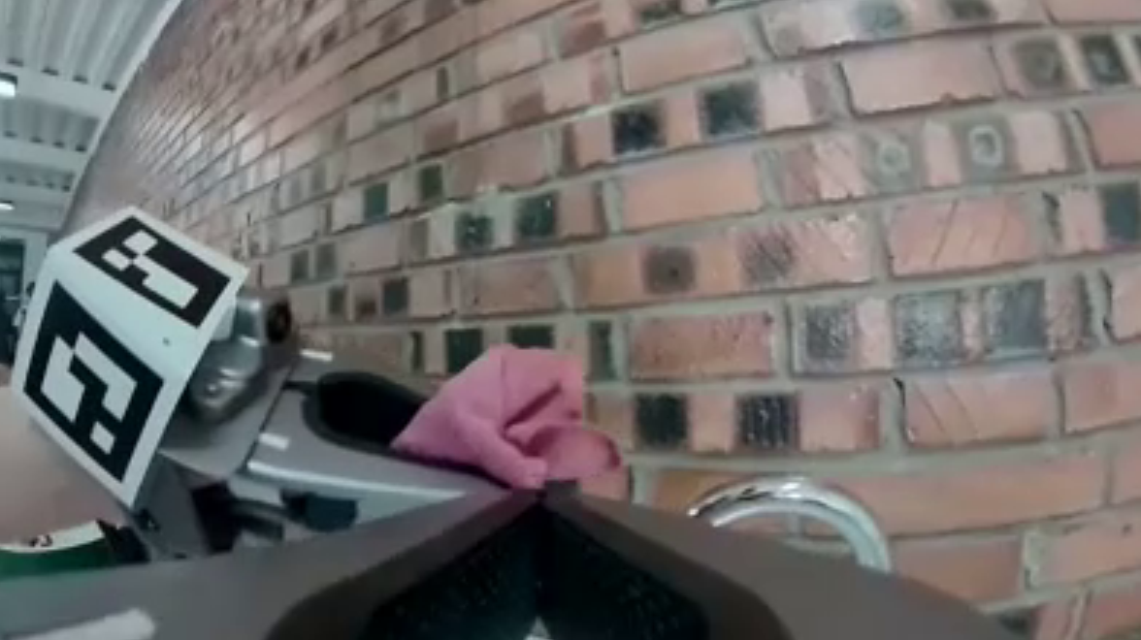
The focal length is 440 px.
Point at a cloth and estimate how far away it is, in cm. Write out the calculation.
Location: (513, 417)
Opposite edges: (437, 391), (615, 444)
Size in pixels = √((615 - 437)² + (444 - 391)²) = 186 px
Actual size ≈ 7.7 cm
Distance from the camera = focal length · actual size / size in pixels = 440 · 7.7 / 186 = 18.2 cm
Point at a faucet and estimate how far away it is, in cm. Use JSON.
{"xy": [793, 490], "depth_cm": 21.0}
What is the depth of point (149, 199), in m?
1.141
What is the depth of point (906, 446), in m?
0.243
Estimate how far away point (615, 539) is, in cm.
7.5
